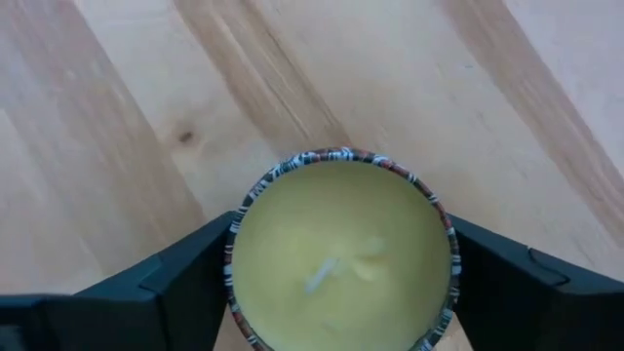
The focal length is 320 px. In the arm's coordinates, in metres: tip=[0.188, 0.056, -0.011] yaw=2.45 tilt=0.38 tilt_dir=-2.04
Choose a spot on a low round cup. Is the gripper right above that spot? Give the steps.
Low round cup: pixel (340, 255)
Spot straight below the gripper: (341, 226)
Gap right in the picture ≈ 0.000 m
Gap up in the picture ≈ -0.004 m
Picture right, in the arm's axes = (cos(yaw), sin(yaw)) = (cos(2.45), sin(2.45)) = (-0.770, 0.638)
Picture up, in the arm's axes = (-sin(yaw), cos(yaw)) = (-0.638, -0.770)
Move = gap right * picture right + gap up * picture up = 0.000 * (-0.770, 0.638) + (-0.004) * (-0.638, -0.770) = (0.003, 0.003) m
Goal = tip + move = (0.188, 0.056) + (0.003, 0.003) = (0.191, 0.059) m
Length of the move = sqrt(0.003^2 + 0.003^2) = 0.004 m
Lined up (within 0.02 m)? 0.004 < 0.02, so yes
